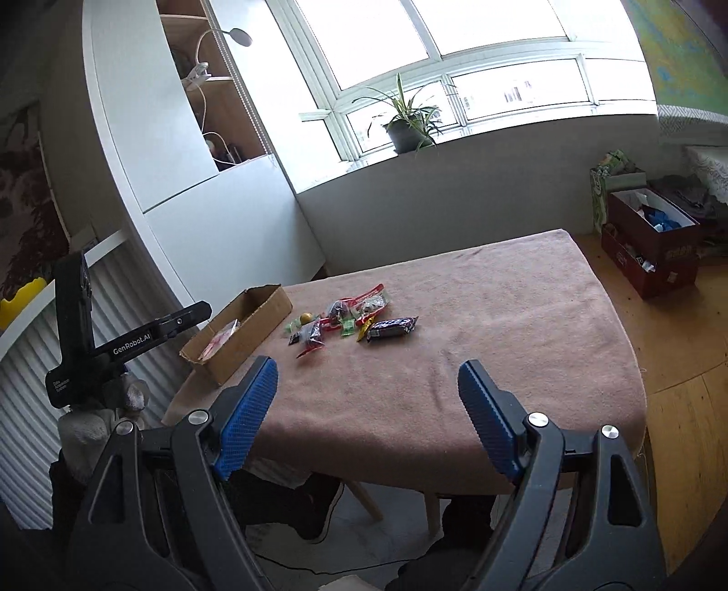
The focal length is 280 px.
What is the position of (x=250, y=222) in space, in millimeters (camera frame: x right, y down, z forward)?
(-380, -214, 861)

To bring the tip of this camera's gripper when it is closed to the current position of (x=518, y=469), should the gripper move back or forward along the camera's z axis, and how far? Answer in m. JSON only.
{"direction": "back", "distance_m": 0.072}

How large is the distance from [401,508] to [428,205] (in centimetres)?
106.0

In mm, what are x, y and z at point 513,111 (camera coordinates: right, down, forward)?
(848, -1009, 1209)

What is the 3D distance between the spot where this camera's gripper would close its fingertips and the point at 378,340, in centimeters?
29.6

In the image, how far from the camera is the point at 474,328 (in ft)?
1.17

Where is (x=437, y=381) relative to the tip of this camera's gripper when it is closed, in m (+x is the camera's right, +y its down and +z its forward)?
(0.084, 0.075, 0.181)

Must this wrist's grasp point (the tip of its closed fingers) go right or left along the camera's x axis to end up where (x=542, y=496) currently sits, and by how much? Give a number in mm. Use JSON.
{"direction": "right", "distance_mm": 41}

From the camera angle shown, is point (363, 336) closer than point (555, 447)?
No

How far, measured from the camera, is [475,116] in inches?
51.65

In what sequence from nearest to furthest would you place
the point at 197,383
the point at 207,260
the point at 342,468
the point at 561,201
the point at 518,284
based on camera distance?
the point at 342,468 → the point at 518,284 → the point at 197,383 → the point at 207,260 → the point at 561,201

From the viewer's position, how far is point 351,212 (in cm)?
105.8

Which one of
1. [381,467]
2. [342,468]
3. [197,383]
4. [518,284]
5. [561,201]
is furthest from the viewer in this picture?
[561,201]

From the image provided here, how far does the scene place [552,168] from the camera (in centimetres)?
72.6

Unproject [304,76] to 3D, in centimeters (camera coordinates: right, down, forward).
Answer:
(-37.8, -131.3, 135.4)

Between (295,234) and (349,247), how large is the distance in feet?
0.75

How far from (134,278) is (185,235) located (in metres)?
0.20

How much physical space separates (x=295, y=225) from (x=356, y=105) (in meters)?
0.98

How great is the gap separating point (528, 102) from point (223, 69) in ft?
5.19

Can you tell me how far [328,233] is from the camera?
3.741ft

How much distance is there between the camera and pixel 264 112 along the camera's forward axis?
933mm

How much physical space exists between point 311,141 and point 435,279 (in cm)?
109.3

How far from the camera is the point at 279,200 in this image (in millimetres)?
998

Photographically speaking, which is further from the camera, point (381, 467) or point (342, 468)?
point (342, 468)

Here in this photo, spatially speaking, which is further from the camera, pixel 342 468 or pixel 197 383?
pixel 197 383

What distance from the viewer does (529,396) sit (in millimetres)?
236
